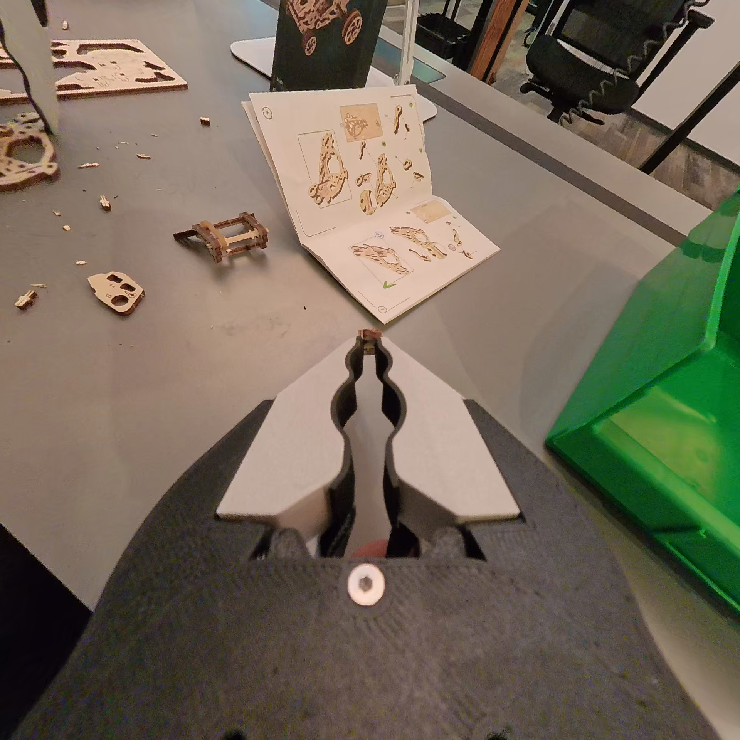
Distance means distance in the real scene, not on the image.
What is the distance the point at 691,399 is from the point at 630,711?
30.8 centimetres

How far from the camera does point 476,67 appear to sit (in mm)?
1829

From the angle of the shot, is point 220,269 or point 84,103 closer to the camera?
point 220,269

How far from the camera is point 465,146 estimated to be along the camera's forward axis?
15.31 inches

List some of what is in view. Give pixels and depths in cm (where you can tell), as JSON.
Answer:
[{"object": "green bin", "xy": [660, 420], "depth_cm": 22.9}, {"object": "panel", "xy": [24, 160], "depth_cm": 21.4}, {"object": "open instruction booklet", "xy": [360, 200], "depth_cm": 25.5}, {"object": "small wooden frame assembly", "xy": [228, 236]}, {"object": "dark box", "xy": [324, 40], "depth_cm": 27.2}]

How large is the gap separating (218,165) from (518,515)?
1.050 feet

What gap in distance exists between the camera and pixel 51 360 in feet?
0.507

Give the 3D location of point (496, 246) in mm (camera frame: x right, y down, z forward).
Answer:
(121, -117, 296)

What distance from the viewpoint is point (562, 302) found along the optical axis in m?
0.275

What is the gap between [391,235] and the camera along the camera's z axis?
10.12 inches

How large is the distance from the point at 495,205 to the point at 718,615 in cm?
35.5

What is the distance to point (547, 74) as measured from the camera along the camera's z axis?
134.0 cm

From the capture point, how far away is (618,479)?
15.4 centimetres

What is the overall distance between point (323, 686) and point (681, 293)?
0.242 m

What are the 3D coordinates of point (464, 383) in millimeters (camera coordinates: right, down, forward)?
(63, 9, 207)

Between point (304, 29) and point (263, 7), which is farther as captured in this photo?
point (263, 7)

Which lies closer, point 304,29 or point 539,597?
point 539,597

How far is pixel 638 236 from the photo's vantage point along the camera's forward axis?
37.6cm
